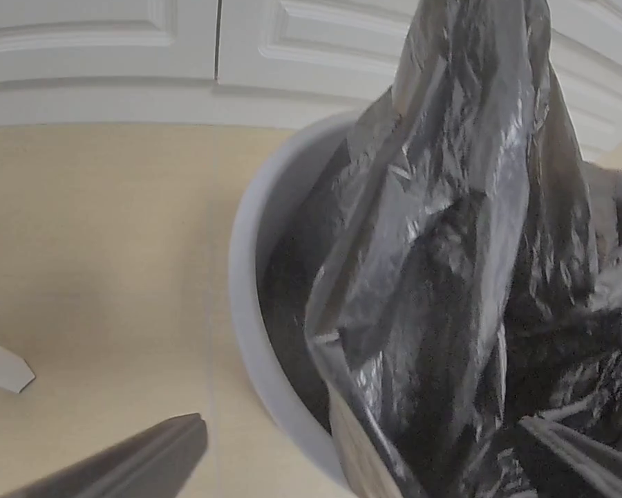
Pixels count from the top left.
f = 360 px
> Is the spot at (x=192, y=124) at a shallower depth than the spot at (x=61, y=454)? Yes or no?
No
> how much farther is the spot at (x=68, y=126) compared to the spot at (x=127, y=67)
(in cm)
Around 6.1cm
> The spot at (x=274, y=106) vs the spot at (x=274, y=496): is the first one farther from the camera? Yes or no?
Yes
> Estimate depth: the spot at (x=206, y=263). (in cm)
Around 39.8cm
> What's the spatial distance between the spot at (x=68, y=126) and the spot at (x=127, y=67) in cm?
Around 14.4cm
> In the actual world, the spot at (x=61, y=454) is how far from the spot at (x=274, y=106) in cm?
Around 47.6cm
